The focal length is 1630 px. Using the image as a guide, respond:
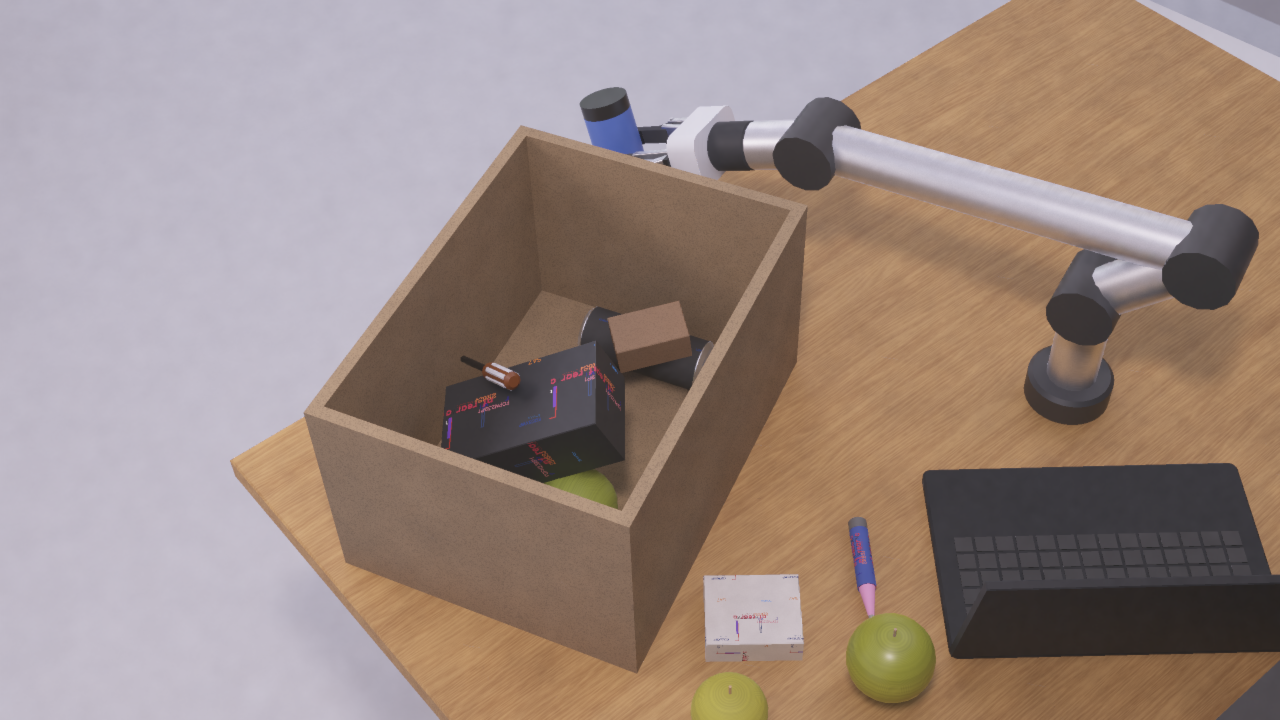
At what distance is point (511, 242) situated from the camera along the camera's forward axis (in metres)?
1.63

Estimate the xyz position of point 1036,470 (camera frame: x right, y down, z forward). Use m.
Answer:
(0.381, 0.106, 1.560)

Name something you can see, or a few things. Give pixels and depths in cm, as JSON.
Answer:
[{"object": "box", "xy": [542, 416], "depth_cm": 144.8}]

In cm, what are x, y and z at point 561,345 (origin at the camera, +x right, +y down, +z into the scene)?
(-8.2, -1.5, 169.6)

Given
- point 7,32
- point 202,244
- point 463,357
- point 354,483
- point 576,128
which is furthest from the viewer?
point 7,32

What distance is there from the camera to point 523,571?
1393mm

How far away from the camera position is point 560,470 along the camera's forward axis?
147.0 cm

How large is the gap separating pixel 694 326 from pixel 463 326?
0.25 metres

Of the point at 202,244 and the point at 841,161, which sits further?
the point at 202,244

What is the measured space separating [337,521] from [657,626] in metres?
0.30

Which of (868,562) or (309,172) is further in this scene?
(309,172)

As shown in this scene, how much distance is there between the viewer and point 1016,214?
149.0 centimetres

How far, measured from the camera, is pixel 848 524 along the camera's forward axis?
1526 millimetres

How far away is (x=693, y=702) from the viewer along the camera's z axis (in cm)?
136.9

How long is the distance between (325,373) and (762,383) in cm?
118.1

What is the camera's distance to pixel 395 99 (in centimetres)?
301.4

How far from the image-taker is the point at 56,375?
8.459 ft

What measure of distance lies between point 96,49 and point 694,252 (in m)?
1.95
